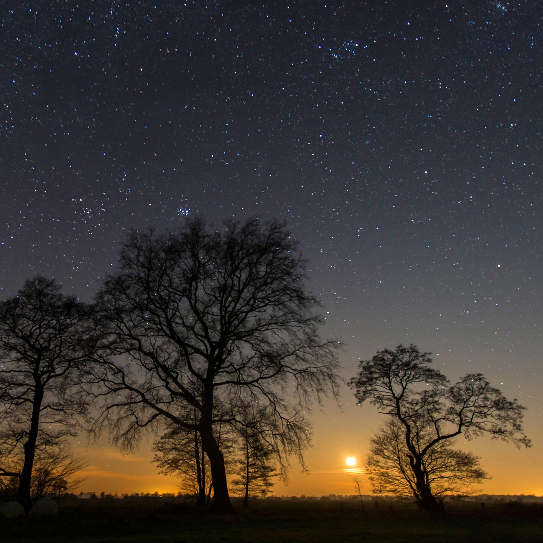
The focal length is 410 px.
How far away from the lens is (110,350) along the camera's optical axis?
18.2 m

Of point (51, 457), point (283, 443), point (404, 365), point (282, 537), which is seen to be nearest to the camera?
point (282, 537)

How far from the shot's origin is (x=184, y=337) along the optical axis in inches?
782

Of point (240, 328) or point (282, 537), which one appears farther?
point (240, 328)

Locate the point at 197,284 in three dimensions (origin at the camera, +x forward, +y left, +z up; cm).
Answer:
(2058, 369, -67)

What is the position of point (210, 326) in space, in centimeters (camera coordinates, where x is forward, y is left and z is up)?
(2044, 303, -274)

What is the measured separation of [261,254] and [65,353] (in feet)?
35.1

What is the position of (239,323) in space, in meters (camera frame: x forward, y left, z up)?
(20.33, 1.60, -2.56)

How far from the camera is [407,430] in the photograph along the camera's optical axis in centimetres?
2672

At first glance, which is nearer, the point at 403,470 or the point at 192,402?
the point at 192,402

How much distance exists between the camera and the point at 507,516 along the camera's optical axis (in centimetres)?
2800

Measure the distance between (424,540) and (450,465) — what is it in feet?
59.3

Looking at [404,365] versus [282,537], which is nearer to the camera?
[282,537]

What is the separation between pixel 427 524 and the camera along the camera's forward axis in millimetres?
19375

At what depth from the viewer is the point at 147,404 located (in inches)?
734

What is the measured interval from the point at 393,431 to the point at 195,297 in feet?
64.3

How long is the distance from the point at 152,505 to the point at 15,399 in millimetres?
12575

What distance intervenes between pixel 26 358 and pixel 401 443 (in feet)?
82.1

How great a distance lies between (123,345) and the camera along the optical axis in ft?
61.0

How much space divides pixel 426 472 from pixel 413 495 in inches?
79.0

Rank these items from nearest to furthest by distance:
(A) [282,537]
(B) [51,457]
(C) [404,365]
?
(A) [282,537] < (B) [51,457] < (C) [404,365]

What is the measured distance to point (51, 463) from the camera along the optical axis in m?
21.3

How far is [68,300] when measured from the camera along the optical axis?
22.6 metres
